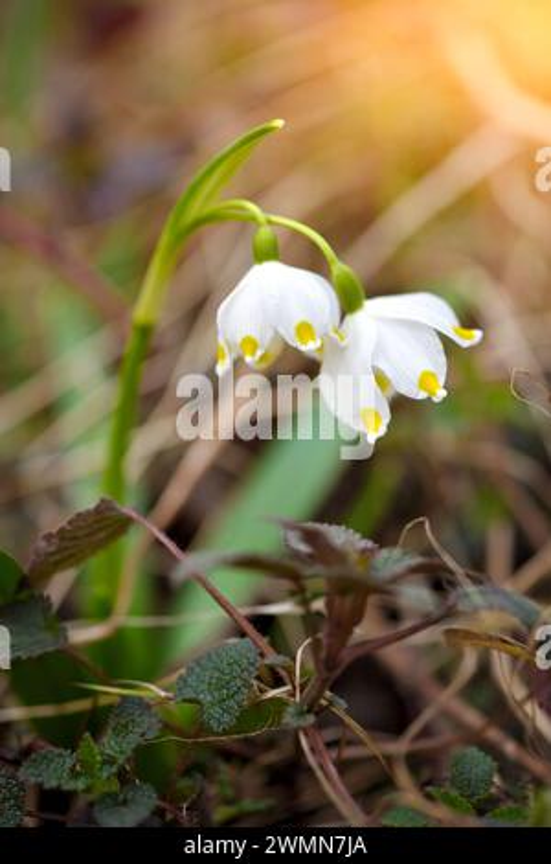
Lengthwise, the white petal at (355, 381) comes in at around 1.9 centimetres.
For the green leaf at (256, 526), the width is 1.4 centimetres.
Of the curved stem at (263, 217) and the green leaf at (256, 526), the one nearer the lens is the curved stem.
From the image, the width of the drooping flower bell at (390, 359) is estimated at 2.4 centimetres.
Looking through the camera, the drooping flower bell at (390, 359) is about 25.4 centimetres away.
